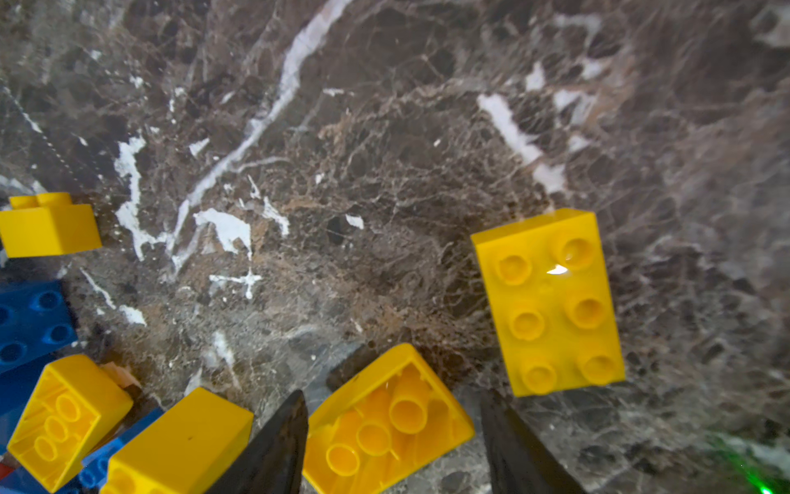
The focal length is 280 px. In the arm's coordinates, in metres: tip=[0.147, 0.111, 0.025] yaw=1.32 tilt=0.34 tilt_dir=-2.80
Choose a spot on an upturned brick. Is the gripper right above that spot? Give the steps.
Upturned brick: at (384, 423)
Going straight down, the gripper lands at: (393, 404)
Offset right in the picture ≈ -0.004 m
Offset up in the picture ≈ -0.008 m
Picture right, in the arm's axes = (cos(yaw), sin(yaw)) = (cos(1.32), sin(1.32)) = (0.248, 0.969)
Picture up, in the arm's axes = (-sin(yaw), cos(yaw)) = (-0.969, 0.248)
Move = offset right × picture right + offset up × picture up = -0.004 × (0.248, 0.969) + (-0.008) × (-0.969, 0.248) = (0.007, -0.006) m
Target = tip + move = (0.147, 0.111) + (0.007, -0.006) = (0.154, 0.105) m
Distance to move = √(0.007² + (-0.006)²) = 0.009 m
Lined up (within 0.02 m)? 0.009 < 0.02, so yes
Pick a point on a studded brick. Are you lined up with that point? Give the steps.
Studded brick: at (549, 303)
Going straight down, the gripper lands at: (393, 404)
Offset right in the picture ≈ 0.046 m
Offset up in the picture ≈ 0.038 m
Picture right, in the arm's axes = (cos(yaw), sin(yaw)) = (cos(1.32), sin(1.32)) = (0.248, 0.969)
Picture up, in the arm's axes = (-sin(yaw), cos(yaw)) = (-0.969, 0.248)
Move = offset right × picture right + offset up × picture up = 0.046 × (0.248, 0.969) + 0.038 × (-0.969, 0.248) = (-0.025, 0.054) m
Target = tip + move = (0.147, 0.111) + (-0.025, 0.054) = (0.122, 0.165) m
Distance to move = √((-0.025)² + 0.054²) = 0.060 m
Lined up (within 0.02 m)? 0.060 ≥ 0.02, so no
